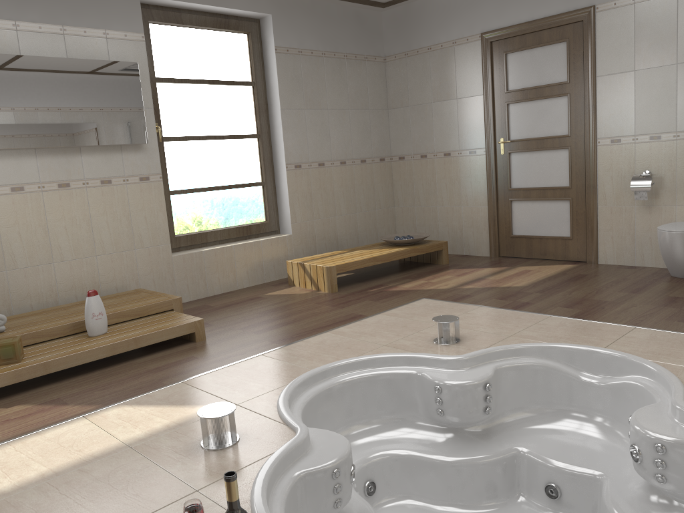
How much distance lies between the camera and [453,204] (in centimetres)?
611

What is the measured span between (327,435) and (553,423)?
4.32 feet

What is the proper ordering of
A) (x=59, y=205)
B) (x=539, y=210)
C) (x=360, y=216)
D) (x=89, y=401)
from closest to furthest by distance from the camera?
(x=89, y=401), (x=59, y=205), (x=539, y=210), (x=360, y=216)

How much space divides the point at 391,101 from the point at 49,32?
11.5 ft

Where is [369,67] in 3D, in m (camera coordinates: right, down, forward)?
(0.29, -2.00, 6.27)

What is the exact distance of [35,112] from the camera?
3.96 metres

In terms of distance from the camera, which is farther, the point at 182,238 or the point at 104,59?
the point at 182,238

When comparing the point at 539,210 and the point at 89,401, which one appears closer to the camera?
the point at 89,401

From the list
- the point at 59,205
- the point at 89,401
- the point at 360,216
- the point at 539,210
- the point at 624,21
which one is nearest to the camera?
the point at 89,401

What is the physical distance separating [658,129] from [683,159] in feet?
1.00

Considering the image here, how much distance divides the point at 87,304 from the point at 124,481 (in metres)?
1.66

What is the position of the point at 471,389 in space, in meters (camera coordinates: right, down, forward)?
(0.63, 0.64, 2.86)

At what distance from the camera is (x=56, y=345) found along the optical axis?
340 centimetres

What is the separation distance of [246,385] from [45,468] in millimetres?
958

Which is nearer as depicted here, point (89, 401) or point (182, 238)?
point (89, 401)

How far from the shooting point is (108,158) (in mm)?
4404

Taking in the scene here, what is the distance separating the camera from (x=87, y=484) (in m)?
2.07

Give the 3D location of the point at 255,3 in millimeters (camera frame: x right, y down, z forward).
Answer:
(-764, -2239, 5232)

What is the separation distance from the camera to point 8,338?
3.17m

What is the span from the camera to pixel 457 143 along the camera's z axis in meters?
5.95

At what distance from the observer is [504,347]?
3104 mm

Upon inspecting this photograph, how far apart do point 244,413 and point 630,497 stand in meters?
1.63

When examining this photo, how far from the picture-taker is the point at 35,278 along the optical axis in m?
4.10
